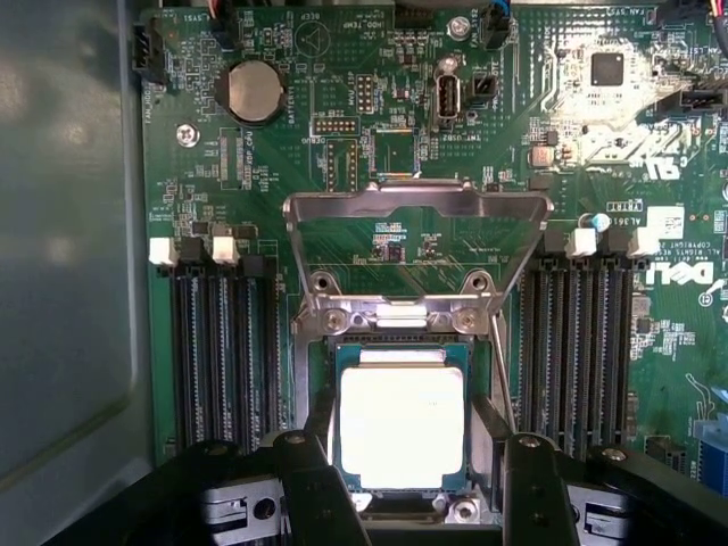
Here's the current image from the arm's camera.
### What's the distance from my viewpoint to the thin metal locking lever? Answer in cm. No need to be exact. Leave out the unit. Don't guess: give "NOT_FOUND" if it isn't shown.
15

